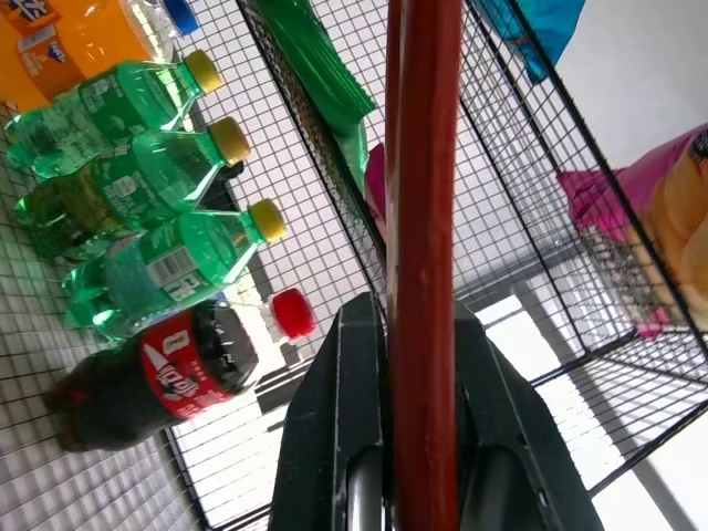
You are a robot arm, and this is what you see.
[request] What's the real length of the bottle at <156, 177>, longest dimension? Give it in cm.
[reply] around 15 centimeters
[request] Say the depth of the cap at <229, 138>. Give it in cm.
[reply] around 30 centimeters
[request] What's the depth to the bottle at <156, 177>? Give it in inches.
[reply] around 11 inches
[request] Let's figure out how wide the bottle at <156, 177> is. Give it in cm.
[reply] around 5 centimeters
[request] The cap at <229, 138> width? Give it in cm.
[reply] around 2 centimeters
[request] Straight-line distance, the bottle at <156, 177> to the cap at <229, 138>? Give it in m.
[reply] around 0.06 meters
